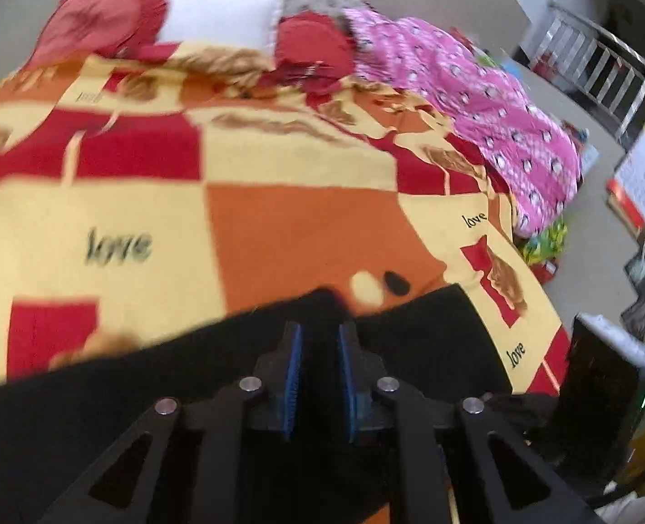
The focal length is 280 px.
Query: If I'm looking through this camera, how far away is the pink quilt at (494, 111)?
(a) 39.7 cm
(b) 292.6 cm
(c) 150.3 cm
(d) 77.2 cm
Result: d
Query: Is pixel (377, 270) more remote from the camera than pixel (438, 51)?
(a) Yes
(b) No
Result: b
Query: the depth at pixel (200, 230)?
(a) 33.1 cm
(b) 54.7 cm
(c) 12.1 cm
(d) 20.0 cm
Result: d
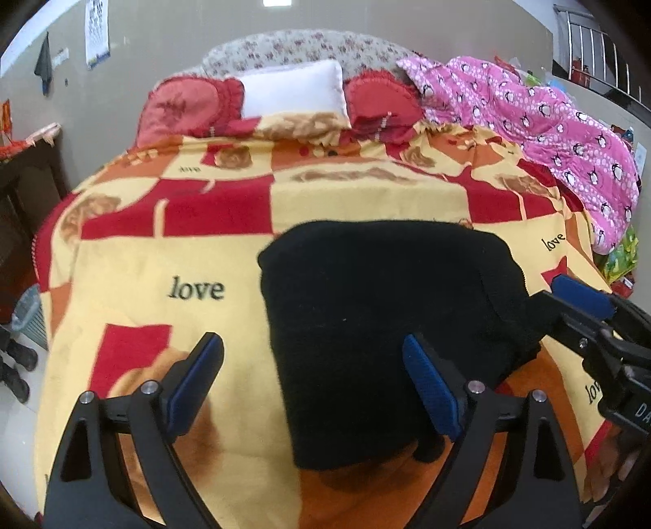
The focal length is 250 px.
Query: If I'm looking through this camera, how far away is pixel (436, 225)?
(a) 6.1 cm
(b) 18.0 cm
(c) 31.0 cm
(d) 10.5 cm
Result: b
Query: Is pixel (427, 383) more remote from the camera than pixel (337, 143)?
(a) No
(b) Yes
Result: a
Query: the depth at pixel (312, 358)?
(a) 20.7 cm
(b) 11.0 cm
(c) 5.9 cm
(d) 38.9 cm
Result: b
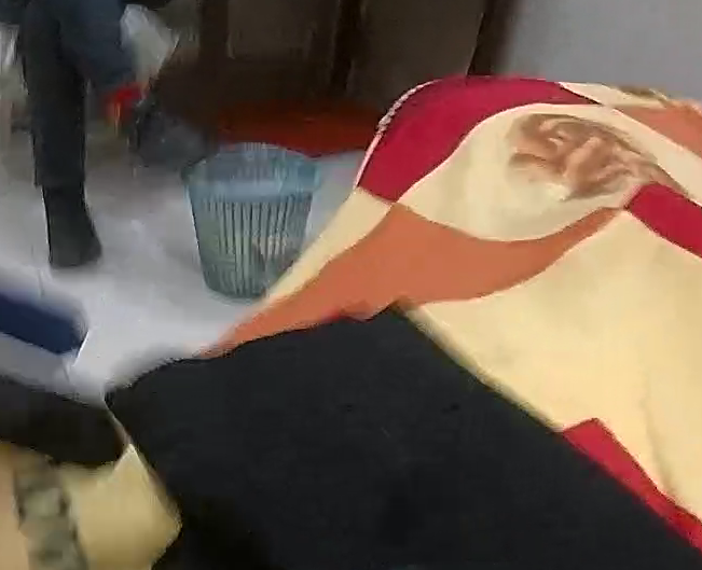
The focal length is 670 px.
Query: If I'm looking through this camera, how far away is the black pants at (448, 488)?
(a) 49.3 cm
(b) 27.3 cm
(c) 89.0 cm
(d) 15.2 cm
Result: d
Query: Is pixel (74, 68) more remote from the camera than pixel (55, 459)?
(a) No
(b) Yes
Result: b
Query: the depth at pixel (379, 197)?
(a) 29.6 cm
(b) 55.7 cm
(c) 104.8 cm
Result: b
